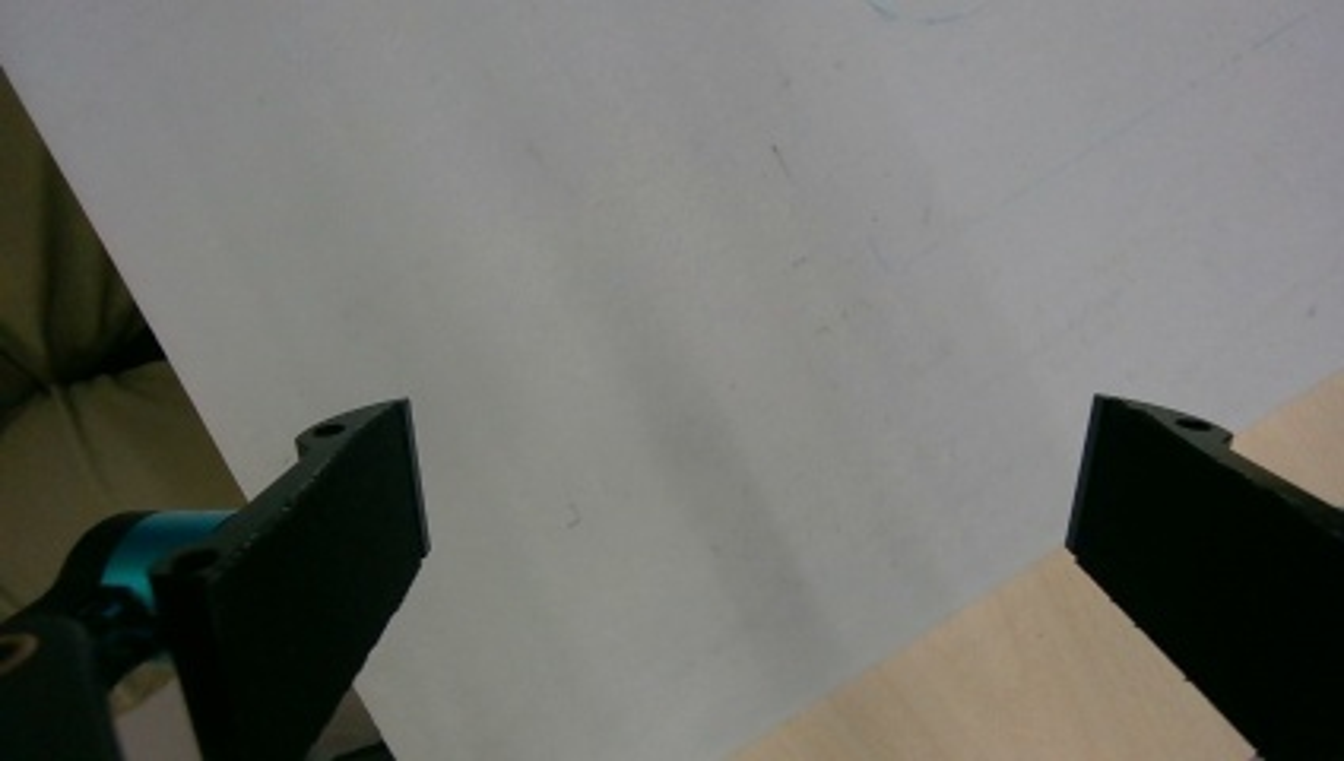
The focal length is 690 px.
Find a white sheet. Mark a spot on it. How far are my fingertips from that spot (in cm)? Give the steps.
Where the fingertips would meet: pixel (725, 420), depth: about 11.2 cm
White sheet: pixel (667, 318), depth: about 26.3 cm
Forward = object depth - fingertip depth = 26.3 - 11.2 = 15.1 cm
Right of the fingertips: about -1.0 cm
Down from the fingertips: about -3.0 cm
Distance = sqrt(forward^2 + right^2 + down^2) = sqrt(15.1^2 + (-1.0)^2 + (-3.0)^2) = 15.4 cm
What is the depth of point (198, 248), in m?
0.260
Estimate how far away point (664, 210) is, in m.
0.265
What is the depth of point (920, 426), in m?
0.263
